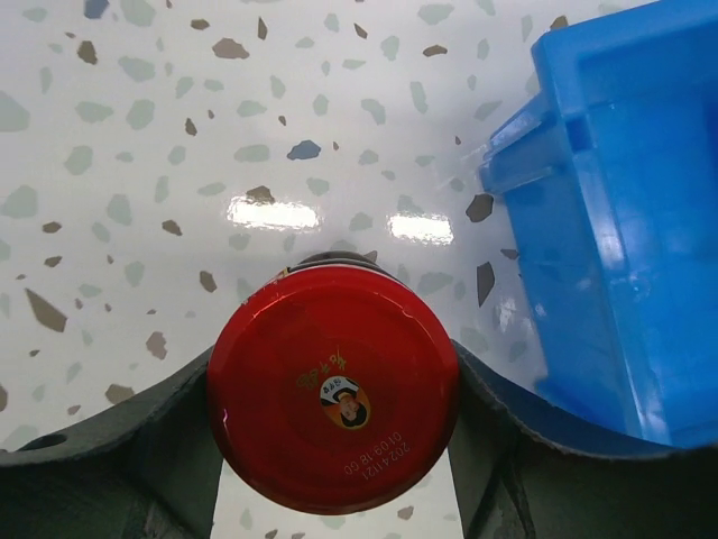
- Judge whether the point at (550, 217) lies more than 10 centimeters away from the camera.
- yes
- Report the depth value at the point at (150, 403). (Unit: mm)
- 91 millimeters
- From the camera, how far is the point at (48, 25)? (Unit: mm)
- 250 millimeters
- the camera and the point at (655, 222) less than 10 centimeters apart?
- no
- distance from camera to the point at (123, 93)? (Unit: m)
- 0.254 meters
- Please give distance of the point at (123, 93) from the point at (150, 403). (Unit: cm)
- 23.1 centimeters
